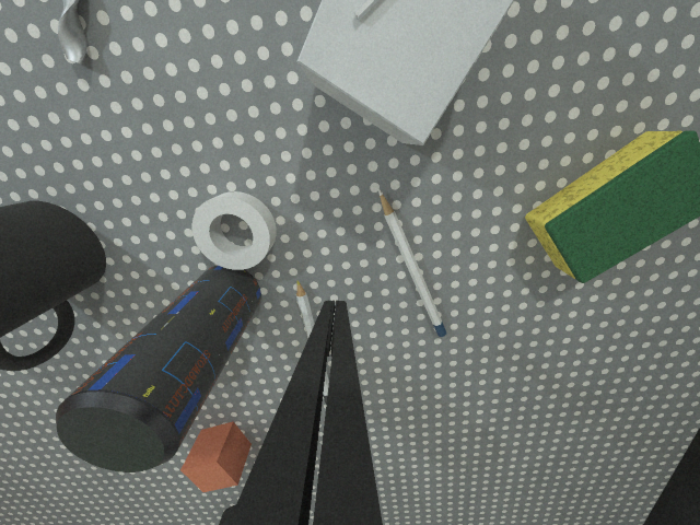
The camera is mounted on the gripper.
what is distance of the box at 398,57 to the camera
a: 256 millimeters b: 119 millimeters c: 549 millimeters
b
What's the range from the camera to the can at 160,376?
a: 129 millimeters b: 77 millimeters
a
At what distance from the camera does the sponge at 621,205 appear?
a: 179 millimeters b: 320 millimeters c: 100 millimeters
a
Can you measure the block at 217,457 to the can at 160,376?
a: 415 millimeters b: 216 millimeters
b
Could you estimate how far point 456,281 is from the camera?
a: 238 millimeters b: 444 millimeters
a
In this image, is the block at 217,457 over 660 millimeters away from the camera?
a: Yes b: No
b
Would you say the pencil at 412,266 sits under 300 millimeters away from the camera?
a: No b: Yes
b
How big is the depth gap between point 461,361 and point 20,306?
a: 25 millimeters b: 102 millimeters c: 51 millimeters
b
